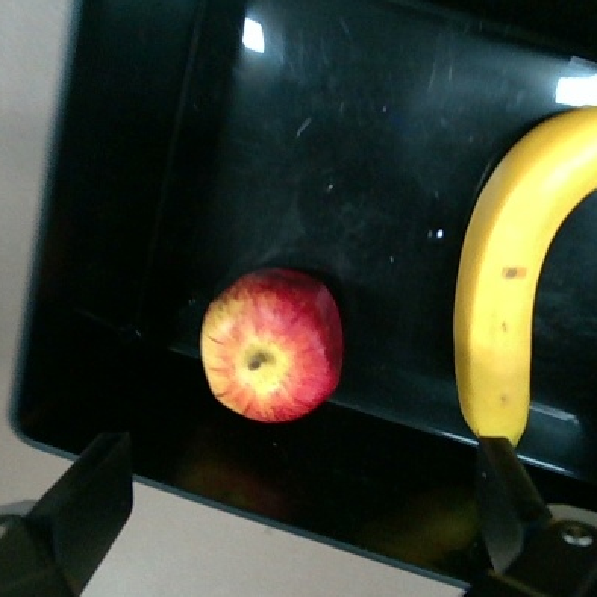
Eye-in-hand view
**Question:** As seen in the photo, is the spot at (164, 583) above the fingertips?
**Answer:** No.

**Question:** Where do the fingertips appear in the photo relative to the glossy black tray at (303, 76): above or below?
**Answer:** In the photo, the fingertips are below the glossy black tray at (303, 76).

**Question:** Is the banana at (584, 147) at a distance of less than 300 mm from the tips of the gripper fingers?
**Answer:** yes

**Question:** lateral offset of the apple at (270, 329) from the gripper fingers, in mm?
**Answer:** Probably 22 mm left.

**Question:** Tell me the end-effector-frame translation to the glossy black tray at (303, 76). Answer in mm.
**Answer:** It's 9 mm left, 136 mm up and 148 mm forward in the gripper's frame.

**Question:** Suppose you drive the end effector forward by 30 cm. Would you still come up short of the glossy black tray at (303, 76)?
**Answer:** no

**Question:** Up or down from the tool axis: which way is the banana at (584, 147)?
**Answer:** To aim directly at the banana at (584, 147), the end effector must shift, in its own frame, up.

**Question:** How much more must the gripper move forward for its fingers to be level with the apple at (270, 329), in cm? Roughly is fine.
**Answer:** That'd be 10 cm.

